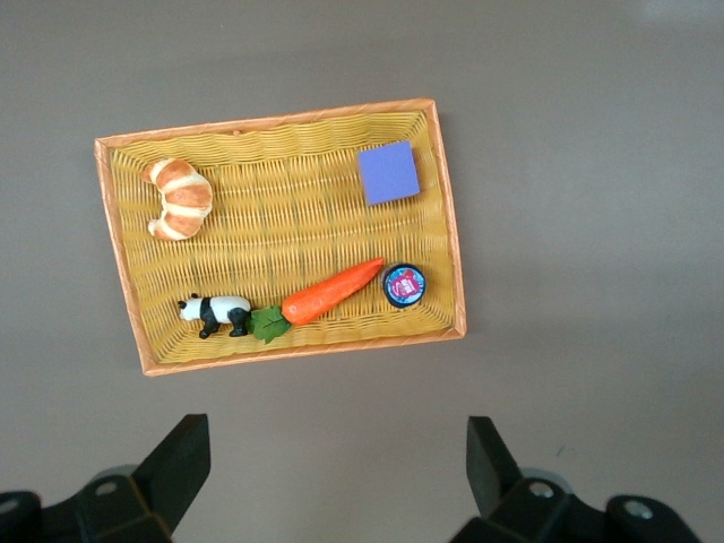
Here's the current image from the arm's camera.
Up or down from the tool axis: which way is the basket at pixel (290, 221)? up
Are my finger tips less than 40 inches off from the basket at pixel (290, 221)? yes
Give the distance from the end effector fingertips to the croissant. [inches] 17.0 inches
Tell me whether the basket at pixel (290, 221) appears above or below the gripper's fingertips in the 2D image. above
